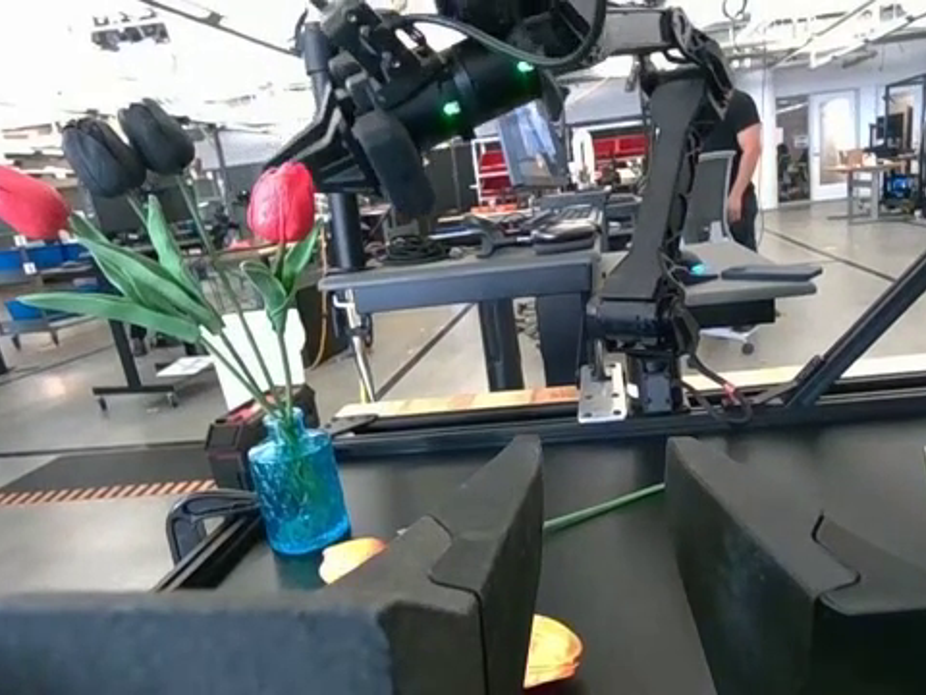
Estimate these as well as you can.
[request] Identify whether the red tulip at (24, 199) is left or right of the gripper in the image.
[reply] left
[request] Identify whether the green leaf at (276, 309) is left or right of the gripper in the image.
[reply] left
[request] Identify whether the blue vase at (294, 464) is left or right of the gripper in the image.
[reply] left
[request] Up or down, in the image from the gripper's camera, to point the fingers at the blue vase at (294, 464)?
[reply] down
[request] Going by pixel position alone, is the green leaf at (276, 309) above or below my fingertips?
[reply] above
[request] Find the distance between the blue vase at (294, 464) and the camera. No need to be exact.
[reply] 0.47m
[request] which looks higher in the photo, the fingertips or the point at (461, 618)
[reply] the fingertips
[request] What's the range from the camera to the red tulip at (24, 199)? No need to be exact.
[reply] 0.29m
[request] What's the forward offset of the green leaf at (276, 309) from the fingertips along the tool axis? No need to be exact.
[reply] 0.30m
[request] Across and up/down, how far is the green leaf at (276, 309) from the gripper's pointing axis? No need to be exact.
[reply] left by 0.19m, down by 0.06m
